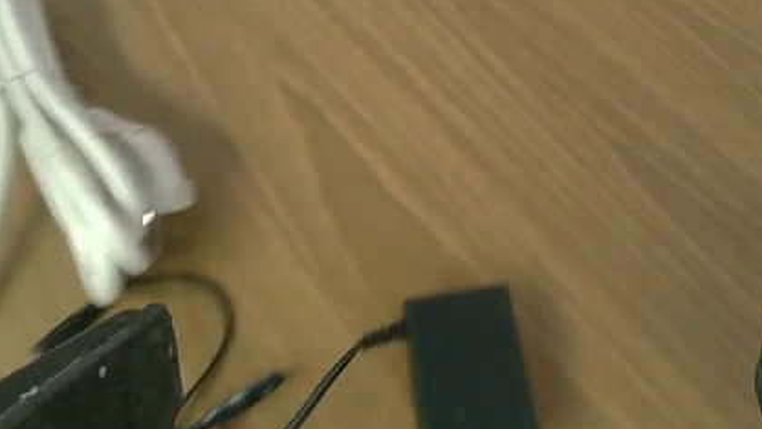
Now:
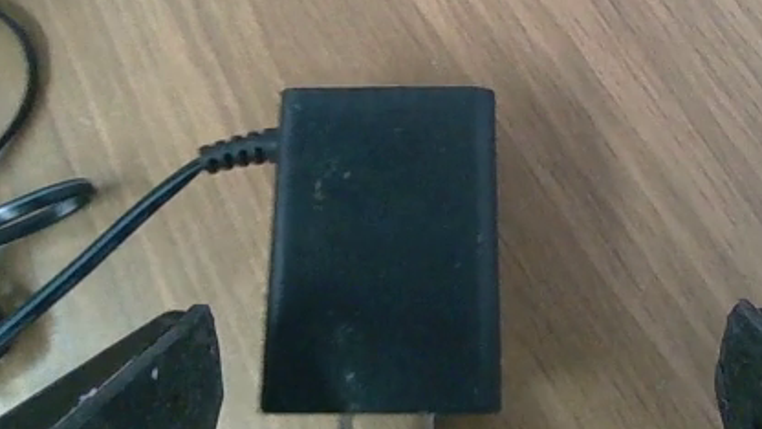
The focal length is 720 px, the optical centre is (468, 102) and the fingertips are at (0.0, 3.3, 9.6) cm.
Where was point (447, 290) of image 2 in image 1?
[508, 380]
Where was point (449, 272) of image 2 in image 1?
[507, 372]
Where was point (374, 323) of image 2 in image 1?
[475, 403]
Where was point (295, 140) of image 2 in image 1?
[417, 323]
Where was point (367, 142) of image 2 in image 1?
[452, 319]
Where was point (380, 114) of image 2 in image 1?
[456, 304]
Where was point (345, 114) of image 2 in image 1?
[438, 307]
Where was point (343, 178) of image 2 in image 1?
[444, 338]
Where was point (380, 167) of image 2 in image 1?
[461, 330]
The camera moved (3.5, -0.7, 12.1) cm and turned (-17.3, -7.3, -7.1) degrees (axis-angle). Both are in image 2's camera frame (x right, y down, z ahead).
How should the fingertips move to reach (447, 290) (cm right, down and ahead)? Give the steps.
In image 1: (508, 380)
Lens distortion: small
Without the rotation = (508, 380) rotated by (17.3, 7.3, 7.1) degrees = (576, 160)
Shift in y = 160 - 290 = -130 px
Pixels from centre = 160 - 102 = 58 px
Depth = (focal length * move down - pixels from centre * move ahead) / shift = (720 * (-0.7) - 58 * 12.1) / (-130) = (-504 - 701.8) / (-130) = -1205.8 / (-130) = 9.3 cm
Right of the camera = (x - centre x) * depth / focal length = (447 - 468) * 9.3 / 720 = -0.3 cm
Down from the camera = (y - centre y) * depth / focal length = (290 - 102) * 9.3 / 720 = 2.4 cm
Offset = (right, down, depth) - fingertips = (-0.3, 2.4, 9.3) - (0.0, 3.3, 9.6) = (-0.3, -0.9, -0.3) cm
Would the fingertips close on that exact spot? yes
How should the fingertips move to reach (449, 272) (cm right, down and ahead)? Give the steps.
In image 1: (507, 372)
Lens distortion: small
Without the rotation = (507, 372) rotated by (17.3, 7.3, 7.1) degrees = (576, 153)
Shift in x = 576 - 449 = 127 px
Pixels from centre = 576 - 468 = 108 px
Depth = (focal length * move right - pixels from centre * move ahead) / shift = (720 * 3.5 - 108 * 12.1) / 127 = (2520 - 1306.8) / 127 = 1213.2 / 127 = 9.6 cm
Right of the camera = (x - centre x) * depth / focal length = (449 - 468) * 9.6 / 720 = -0.3 cm
Down from the camera = (y - centre y) * depth / focal length = (272 - 102) * 9.6 / 720 = 2.3 cm
Offset = (right, down, depth) - fingertips = (-0.3, 2.3, 9.6) - (0.0, 3.3, 9.6) = (-0.3, -1.0, 0.0) cm
Would the fingertips close on that exact spot? yes
